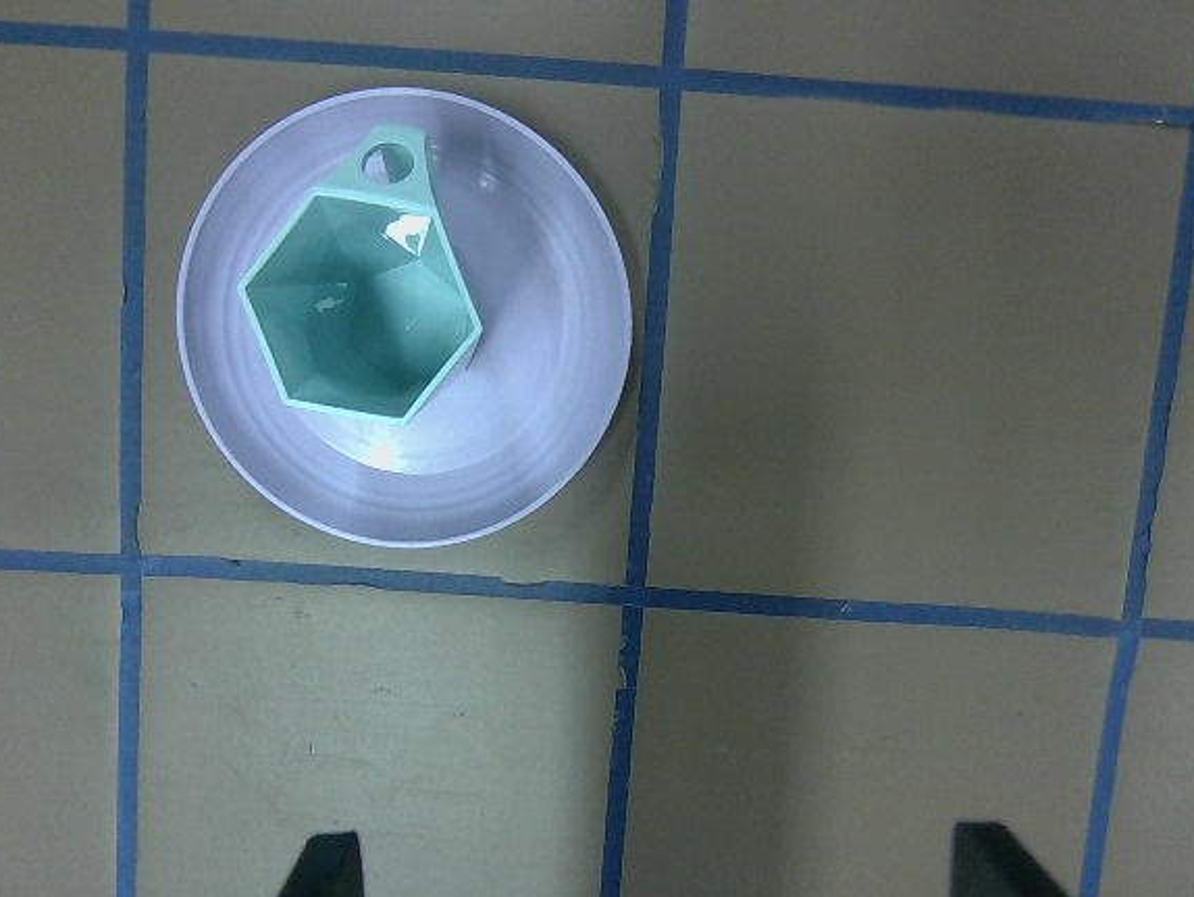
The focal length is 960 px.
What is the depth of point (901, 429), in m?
0.457
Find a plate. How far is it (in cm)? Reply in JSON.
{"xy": [512, 425], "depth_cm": 45.1}
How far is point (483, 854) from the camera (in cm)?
48.2
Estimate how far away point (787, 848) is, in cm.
48.2
